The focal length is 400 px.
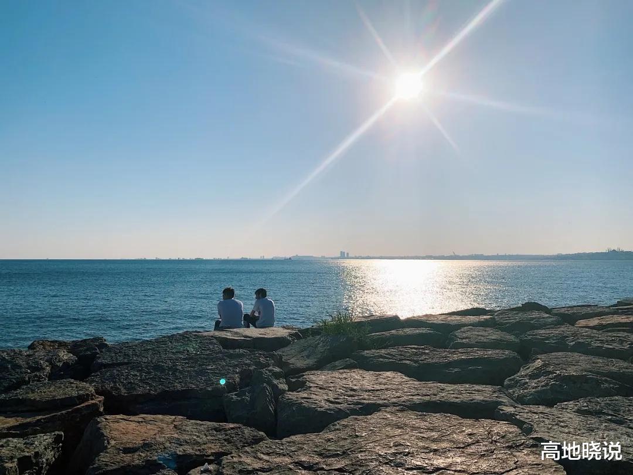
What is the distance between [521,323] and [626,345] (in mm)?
2420

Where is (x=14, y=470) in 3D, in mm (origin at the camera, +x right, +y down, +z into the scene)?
(-2576, 1981, 3434)

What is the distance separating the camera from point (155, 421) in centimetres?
475

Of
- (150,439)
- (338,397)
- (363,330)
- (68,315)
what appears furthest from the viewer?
(68,315)

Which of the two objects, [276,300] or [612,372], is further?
[276,300]

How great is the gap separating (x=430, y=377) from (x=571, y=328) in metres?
4.32

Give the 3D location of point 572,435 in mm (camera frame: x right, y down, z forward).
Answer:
(2468, 1904, 3877)

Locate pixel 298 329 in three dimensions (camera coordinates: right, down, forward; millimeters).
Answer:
(-473, 2441, 10648)

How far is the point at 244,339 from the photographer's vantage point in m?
8.25

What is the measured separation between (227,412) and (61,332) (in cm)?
2424

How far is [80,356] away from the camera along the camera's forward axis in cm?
771

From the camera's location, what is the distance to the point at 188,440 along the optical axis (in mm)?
4125

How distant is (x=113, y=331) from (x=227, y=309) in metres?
18.2

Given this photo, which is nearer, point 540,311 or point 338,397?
point 338,397

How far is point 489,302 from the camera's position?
4472 centimetres

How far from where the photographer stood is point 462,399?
4.92 metres

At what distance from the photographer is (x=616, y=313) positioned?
10.5m

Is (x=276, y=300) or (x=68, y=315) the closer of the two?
(x=68, y=315)

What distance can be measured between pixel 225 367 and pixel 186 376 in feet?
2.01

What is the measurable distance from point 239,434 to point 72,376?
4.33 meters

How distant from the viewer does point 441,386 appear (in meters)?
5.55

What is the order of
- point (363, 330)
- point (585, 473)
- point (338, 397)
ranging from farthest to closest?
point (363, 330), point (338, 397), point (585, 473)

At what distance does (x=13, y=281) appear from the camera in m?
68.6
